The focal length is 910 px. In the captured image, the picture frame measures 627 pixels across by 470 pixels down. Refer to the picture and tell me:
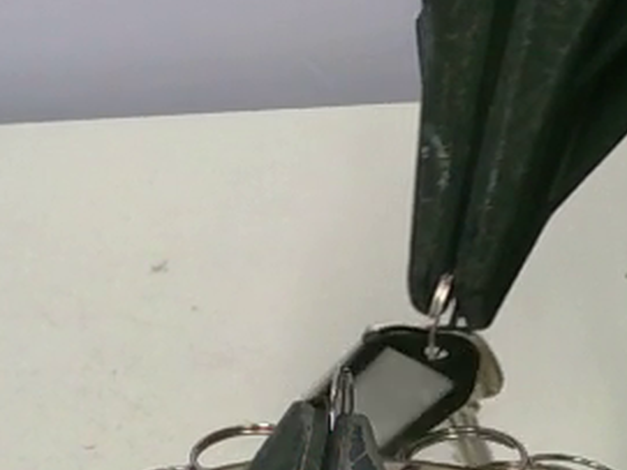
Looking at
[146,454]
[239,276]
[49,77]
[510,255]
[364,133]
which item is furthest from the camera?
[49,77]

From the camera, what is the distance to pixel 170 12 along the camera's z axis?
0.757m

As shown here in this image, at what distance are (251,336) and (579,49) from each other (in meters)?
0.428

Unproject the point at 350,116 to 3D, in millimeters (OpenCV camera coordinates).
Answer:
(29, -89, 710)

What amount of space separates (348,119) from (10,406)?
0.326 metres

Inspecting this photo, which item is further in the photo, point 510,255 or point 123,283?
point 123,283

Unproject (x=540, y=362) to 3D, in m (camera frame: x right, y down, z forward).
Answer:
(0.124, 0.070, 0.490)

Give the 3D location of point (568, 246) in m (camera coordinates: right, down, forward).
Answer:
(0.157, 0.007, 0.556)

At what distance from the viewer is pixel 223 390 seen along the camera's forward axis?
0.518m

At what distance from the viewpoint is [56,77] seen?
82.0 centimetres

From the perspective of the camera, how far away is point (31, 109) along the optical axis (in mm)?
848

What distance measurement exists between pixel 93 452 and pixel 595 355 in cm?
28.1

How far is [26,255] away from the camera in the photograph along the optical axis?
2.127 feet

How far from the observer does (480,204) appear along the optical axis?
0.141 meters

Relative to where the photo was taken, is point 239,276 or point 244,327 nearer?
point 244,327

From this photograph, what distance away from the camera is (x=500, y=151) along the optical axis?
0.454 feet

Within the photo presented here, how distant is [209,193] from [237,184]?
2.1 centimetres

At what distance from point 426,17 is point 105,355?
0.452 meters

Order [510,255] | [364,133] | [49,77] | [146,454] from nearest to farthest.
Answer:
[510,255]
[146,454]
[364,133]
[49,77]

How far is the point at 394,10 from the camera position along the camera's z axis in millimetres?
719

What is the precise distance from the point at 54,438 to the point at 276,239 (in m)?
0.192

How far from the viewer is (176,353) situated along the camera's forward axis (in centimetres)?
54.7

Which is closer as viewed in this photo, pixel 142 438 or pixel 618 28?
pixel 618 28
